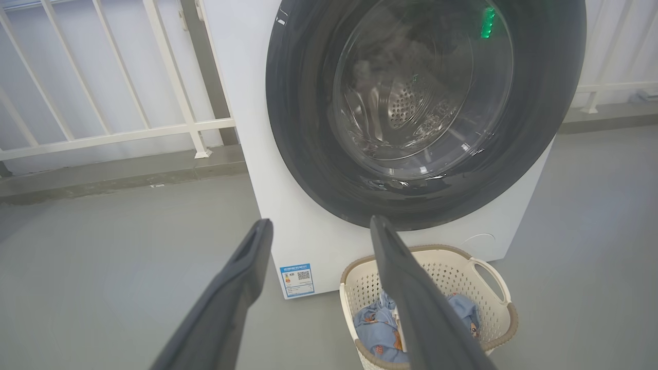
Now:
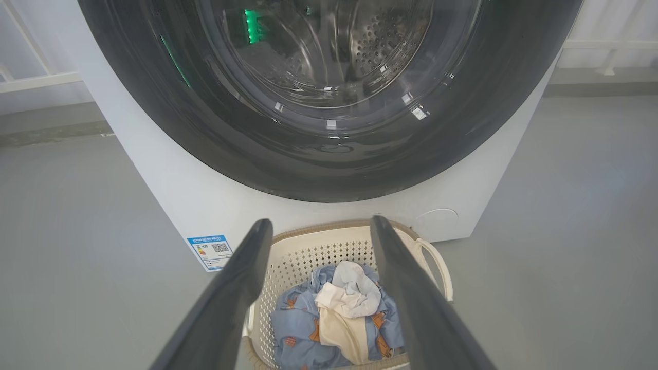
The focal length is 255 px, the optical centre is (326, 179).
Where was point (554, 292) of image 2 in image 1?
[582, 300]
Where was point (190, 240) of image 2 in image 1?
[281, 269]
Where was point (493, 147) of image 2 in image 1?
[519, 183]
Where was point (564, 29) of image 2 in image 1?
[566, 104]
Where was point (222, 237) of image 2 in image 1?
[308, 265]
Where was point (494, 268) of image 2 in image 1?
[529, 284]
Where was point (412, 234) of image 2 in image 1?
[465, 254]
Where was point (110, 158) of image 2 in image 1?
[168, 204]
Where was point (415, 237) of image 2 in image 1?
[468, 257]
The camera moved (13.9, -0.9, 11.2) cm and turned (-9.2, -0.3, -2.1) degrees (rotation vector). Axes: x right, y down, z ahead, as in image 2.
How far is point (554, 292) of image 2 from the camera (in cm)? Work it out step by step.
Same point in image 1: (582, 300)
Lens distortion: too large to triangulate
Depth ~ 45.7 cm
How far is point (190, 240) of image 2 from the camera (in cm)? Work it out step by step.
Same point in image 1: (281, 269)
Lens distortion: small
With the camera's turn undone = (281, 269) rotated by (9.2, 0.3, 2.1) degrees = (282, 223)
Shift in x = 282 - 190 = 92 px
Pixels from centre = 282 - 326 = -44 px
Depth = (focal length * move right - pixels from centre * move ahead) / shift = (255 * 13.9 - (-44) * 11.2) / 92 = (3544.5 - (-492.8)) / 92 = 4037.3 / 92 = 43.9 cm
